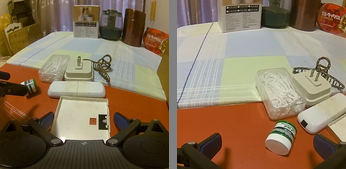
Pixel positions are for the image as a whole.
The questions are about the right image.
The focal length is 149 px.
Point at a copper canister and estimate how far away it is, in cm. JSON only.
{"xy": [305, 7], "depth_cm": 44.2}
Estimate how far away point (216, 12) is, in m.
1.093
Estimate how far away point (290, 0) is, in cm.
44.2
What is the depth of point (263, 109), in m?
0.226
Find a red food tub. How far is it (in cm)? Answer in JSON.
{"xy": [341, 22], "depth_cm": 49.4}
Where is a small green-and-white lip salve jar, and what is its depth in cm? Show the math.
Pixel: (281, 139)
Edge pixels: (270, 132), (293, 143)
Size in pixels = √((293 − 270)² + (143 − 132)²) = 25 px
Physical size ≈ 2.9 cm
Distance = focal length × physical size ÷ size in pixels = 149 × 2.9 ÷ 25 = 17.3 cm
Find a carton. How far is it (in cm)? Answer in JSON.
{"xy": [240, 5], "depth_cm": 38.0}
